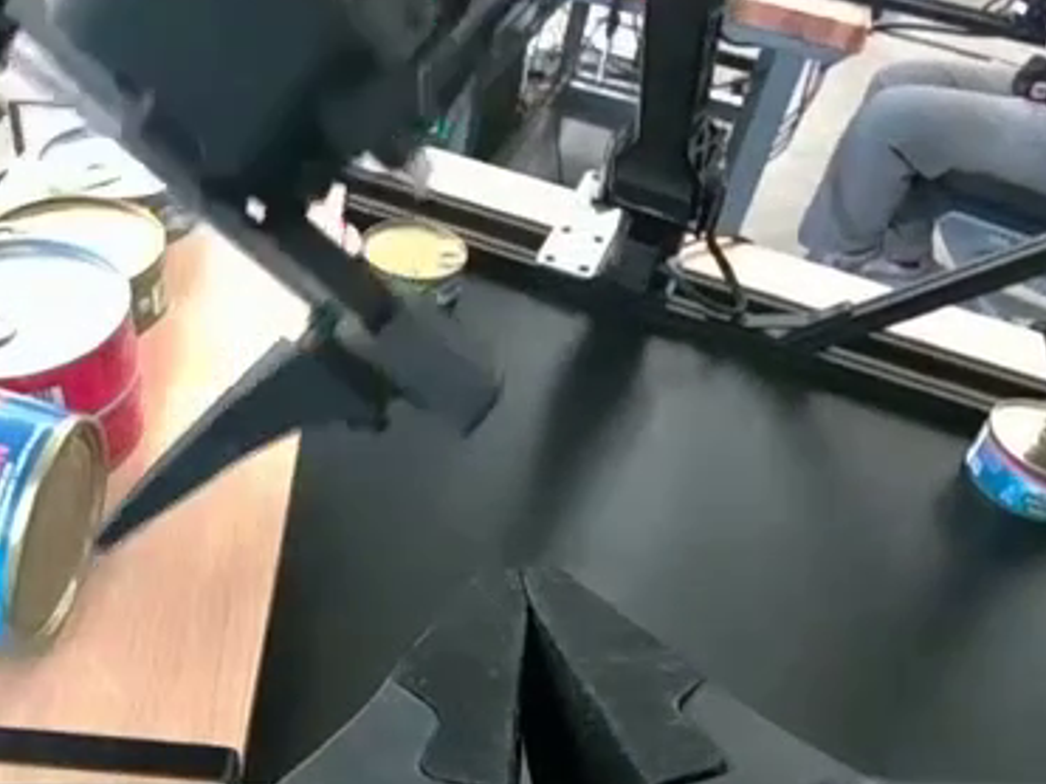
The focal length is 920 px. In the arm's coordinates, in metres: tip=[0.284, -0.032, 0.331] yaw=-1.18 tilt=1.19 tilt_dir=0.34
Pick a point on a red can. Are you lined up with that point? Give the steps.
Red can: pixel (43, 317)
Spot straight below the gripper: below the picture
Gap right in the picture ≈ -0.149 m
Gap up in the picture ≈ 0.221 m
Picture right, in the arm's axes = (cos(yaw), sin(yaw)) = (cos(-1.18), sin(-1.18)) = (0.381, -0.925)
Picture up, in the arm's axes = (-sin(yaw), cos(yaw)) = (0.925, 0.381)
Move = gap right × picture right + gap up × picture up = -0.149 × (0.381, -0.925) + 0.221 × (0.925, 0.381) = (0.148, 0.222) m
Target = tip + move = (0.284, -0.032) + (0.148, 0.222) = (0.432, 0.190) m
Length of the move = √(0.148² + 0.222²) = 0.267 m
Lined up (within 0.02 m)? 0.267 ≥ 0.02, so no
